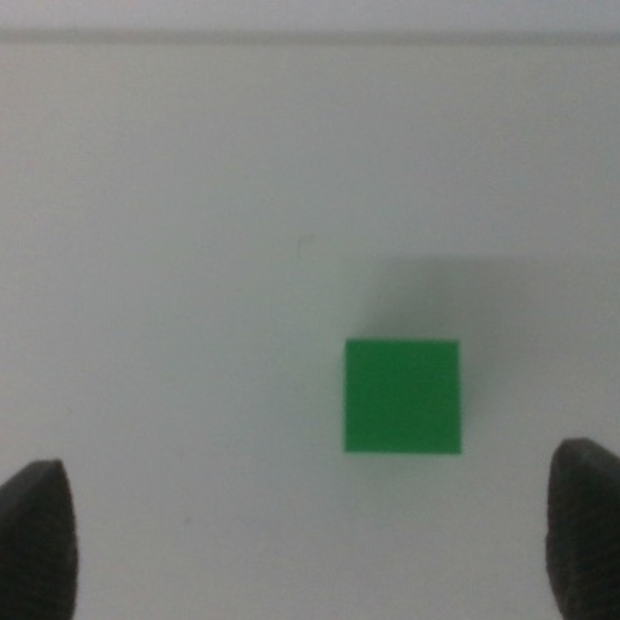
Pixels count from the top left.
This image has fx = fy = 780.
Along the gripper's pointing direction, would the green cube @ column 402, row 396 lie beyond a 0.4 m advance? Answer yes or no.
no

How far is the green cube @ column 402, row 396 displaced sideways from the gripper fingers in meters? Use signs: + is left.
-0.043

